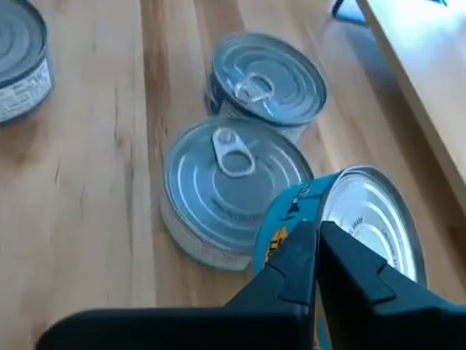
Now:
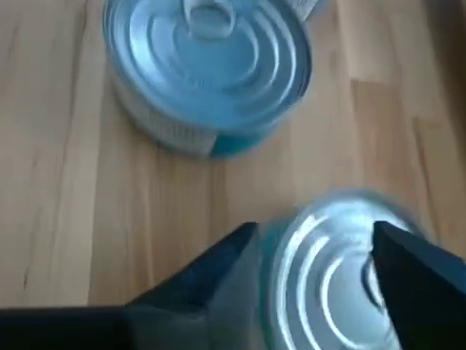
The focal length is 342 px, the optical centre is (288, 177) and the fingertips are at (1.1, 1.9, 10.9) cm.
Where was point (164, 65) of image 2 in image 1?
[208, 205]
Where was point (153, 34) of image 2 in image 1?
[196, 181]
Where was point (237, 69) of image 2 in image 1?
[263, 198]
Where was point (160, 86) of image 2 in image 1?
[207, 222]
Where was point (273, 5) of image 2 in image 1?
[278, 146]
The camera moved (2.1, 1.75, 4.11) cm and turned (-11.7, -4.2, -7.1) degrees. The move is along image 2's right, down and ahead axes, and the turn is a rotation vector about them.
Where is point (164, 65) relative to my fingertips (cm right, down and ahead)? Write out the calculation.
Match in image 1: (208, 205)
Lens distortion: small
With the camera's turn undone = (208, 205) rotated by (11.7, 4.2, 7.1) degrees = (235, 127)
Disparity in x = 235 - 164 = 71 px
Pixels from centre = 235 - 288 = -53 px
Depth = (focal length * move right - pixels from centre * move ahead) / disparity = (342 * 2.1 - (-53) * 4.11) / 71 = (718.2 - (-217.83)) / 71 = 936.03 / 71 = 13.2 cm
Right of the camera = (x - centre x) * depth / focal length = (164 - 288) * 13.2 / 342 = -4.8 cm
Down from the camera = (y - centre y) * depth / focal length = (65 - 177) * 13.2 / 342 = -4.3 cm
Offset = (right, down, depth) - fingertips = (-4.8, -4.3, 13.2) - (1.1, 1.9, 10.9) = (-5.9, -6.2, 2.3) cm
Would closing now pinch that exact spot? no
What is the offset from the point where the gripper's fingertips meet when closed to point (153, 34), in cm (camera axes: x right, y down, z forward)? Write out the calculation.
Match in image 1: (196, 181)
Lens distortion: small
With the camera's turn undone = (196, 181) rotated by (11.7, 4.2, 7.1) degrees = (225, 101)
Disparity in x = 225 - 153 = 72 px
Pixels from centre = 225 - 288 = -63 px
Depth = (focal length * move right - pixels from centre * move ahead) / disparity = (342 * 2.1 - (-63) * 4.11) / 72 = (718.2 - (-258.93)) / 72 = 977.13 / 72 = 13.6 cm
Right of the camera = (x - centre x) * depth / focal length = (153 - 288) * 13.6 / 342 = -5.4 cm
Down from the camera = (y - centre y) * depth / focal length = (34 - 177) * 13.6 / 342 = -5.7 cm
Offset = (right, down, depth) - fingertips = (-5.4, -5.7, 13.6) - (1.1, 1.9, 10.9) = (-6.5, -7.6, 2.7) cm
Would closing now pinch that exact spot? no
